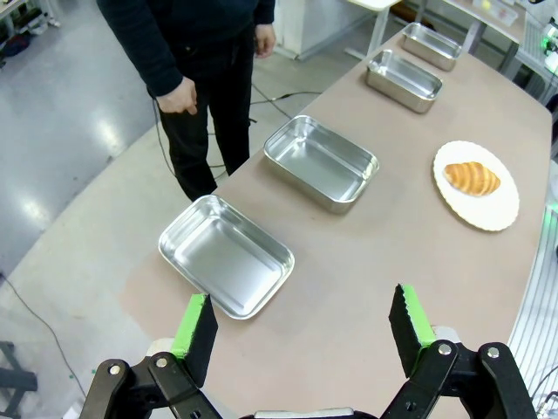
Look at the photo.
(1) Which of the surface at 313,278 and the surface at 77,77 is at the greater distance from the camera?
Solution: the surface at 77,77
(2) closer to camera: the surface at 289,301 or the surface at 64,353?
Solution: the surface at 289,301
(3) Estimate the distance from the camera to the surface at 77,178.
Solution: 1.64 m
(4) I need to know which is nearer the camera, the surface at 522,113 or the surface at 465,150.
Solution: the surface at 465,150
